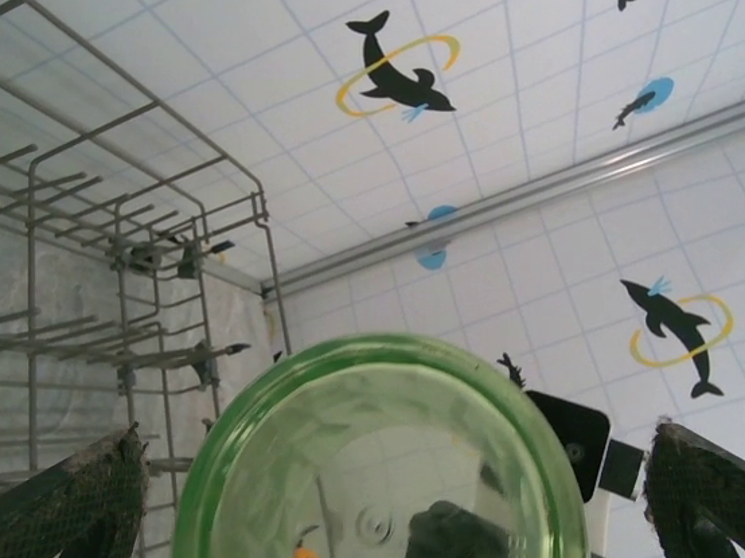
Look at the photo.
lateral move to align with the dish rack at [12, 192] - left by 296 millimeters
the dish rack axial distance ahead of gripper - 319 millimeters
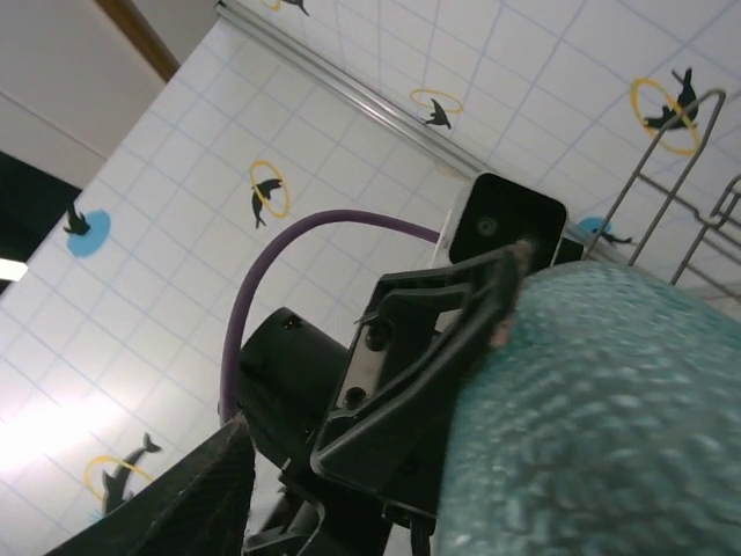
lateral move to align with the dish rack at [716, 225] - right by 305 millimeters
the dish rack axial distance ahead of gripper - 322 millimeters
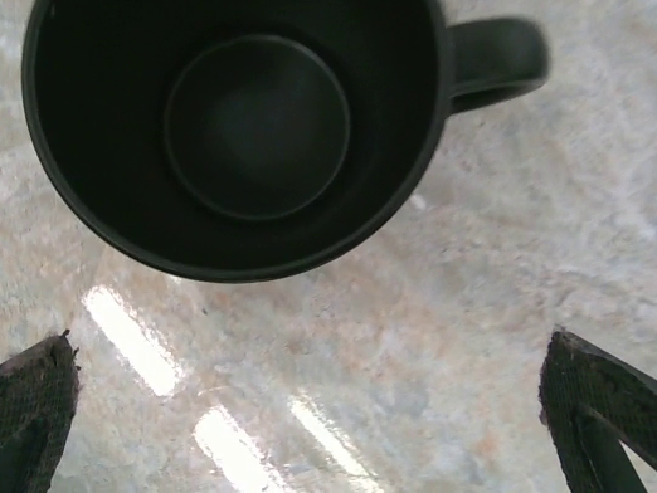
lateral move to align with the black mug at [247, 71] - left by 23 millimeters
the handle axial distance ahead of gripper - 50 millimeters
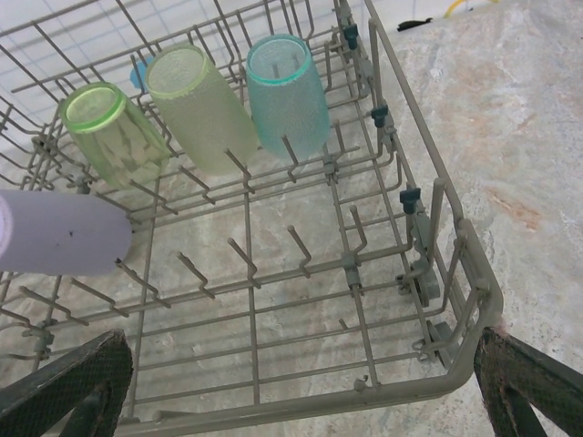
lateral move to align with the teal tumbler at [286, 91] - left by 12 millimeters
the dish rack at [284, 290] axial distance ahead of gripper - 203 millimeters
